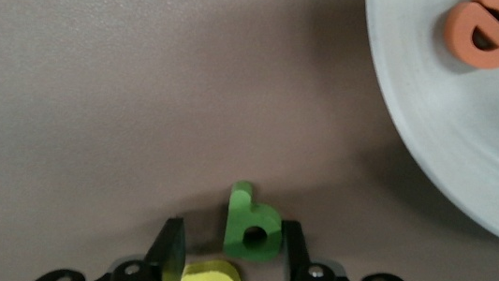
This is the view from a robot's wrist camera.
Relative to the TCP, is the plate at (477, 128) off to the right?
yes

